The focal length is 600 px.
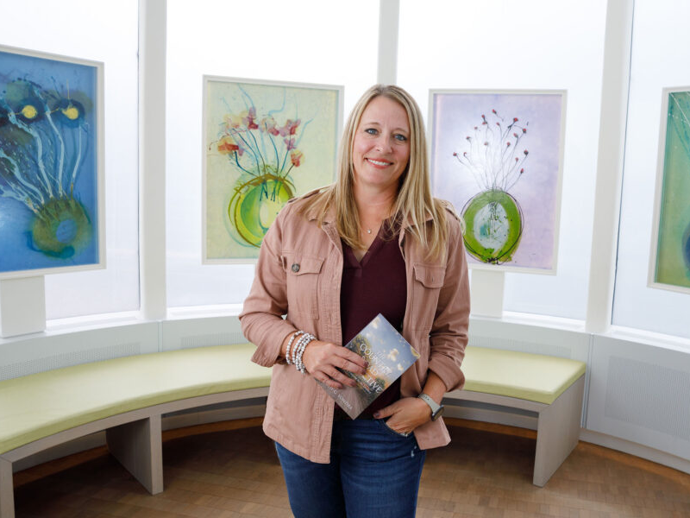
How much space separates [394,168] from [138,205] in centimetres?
292

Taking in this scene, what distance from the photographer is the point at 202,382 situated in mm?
3331

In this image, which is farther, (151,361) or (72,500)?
(151,361)

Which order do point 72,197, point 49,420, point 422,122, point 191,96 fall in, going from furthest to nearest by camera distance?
1. point 191,96
2. point 72,197
3. point 49,420
4. point 422,122

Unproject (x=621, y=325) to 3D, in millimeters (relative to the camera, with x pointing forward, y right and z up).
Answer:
(4175, 1925, -459)

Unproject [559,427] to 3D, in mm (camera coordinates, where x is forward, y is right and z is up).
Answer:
(3566, 1275, -1003)

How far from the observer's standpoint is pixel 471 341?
14.3ft

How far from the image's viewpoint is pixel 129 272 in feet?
13.4

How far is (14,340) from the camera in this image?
10.9 feet

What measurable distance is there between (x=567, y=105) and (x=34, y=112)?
3.34 meters

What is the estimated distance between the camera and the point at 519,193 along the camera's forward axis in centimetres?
411

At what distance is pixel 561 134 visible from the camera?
13.2ft

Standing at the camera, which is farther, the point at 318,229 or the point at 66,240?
the point at 66,240

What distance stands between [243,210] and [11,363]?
167 centimetres

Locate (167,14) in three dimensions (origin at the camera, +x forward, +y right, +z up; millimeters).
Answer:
(3971, -1175, 1621)

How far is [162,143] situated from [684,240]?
334cm

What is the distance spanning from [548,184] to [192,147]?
8.10 ft

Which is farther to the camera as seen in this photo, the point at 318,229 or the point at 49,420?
the point at 49,420

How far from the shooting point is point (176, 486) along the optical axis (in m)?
3.28

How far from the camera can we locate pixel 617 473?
11.8 feet

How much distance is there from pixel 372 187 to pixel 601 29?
10.7ft

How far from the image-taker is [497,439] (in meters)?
4.12

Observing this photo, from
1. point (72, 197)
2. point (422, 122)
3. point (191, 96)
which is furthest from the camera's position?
point (191, 96)
